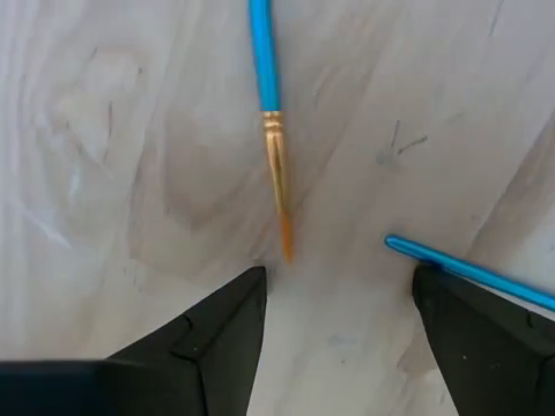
Let me know the depth of the surface at <208, 119>. (Unit: millimetres) Tell me briefly.

Maybe 101 mm.

Let me know the depth of the surface at <205, 169>. (Unit: millimetres) Tell me briefly.

Maybe 105 mm.

Let me know the depth of the surface at <65, 273>. (Unit: millimetres) Tell me briefly.

Maybe 118 mm.

